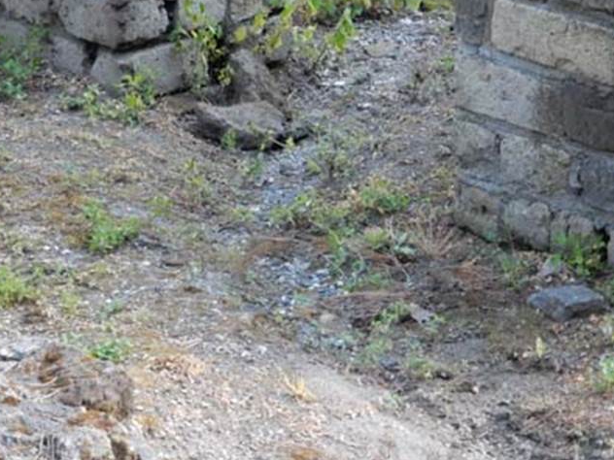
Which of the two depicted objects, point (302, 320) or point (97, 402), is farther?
point (302, 320)

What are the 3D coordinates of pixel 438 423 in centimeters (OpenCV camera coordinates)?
(39, 57, 550)

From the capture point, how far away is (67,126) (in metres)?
7.53

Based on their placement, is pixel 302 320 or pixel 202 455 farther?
pixel 302 320

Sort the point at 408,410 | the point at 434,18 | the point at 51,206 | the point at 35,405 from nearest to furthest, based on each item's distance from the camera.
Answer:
the point at 35,405, the point at 408,410, the point at 51,206, the point at 434,18

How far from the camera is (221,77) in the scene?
807cm

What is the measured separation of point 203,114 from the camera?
776cm

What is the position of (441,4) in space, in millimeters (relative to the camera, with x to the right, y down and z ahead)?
(646, -1085, 9063)

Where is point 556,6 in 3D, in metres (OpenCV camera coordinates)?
(0.82, -0.74, 6.23)

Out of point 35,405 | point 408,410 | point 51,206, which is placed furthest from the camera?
point 51,206

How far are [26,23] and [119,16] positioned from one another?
598 mm

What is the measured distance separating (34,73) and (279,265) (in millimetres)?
1934

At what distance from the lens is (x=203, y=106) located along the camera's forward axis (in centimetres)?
782

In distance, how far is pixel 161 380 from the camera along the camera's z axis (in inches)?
216

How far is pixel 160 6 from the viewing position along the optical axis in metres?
7.87

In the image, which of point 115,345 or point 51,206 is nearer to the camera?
point 115,345

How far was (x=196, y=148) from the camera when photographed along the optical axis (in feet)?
24.8

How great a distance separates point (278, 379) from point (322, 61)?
309 cm

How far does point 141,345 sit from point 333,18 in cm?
340

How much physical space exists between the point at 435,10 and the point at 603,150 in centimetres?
293

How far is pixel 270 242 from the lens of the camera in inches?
266

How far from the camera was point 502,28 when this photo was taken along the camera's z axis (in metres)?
6.40

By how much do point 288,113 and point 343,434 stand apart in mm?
2889
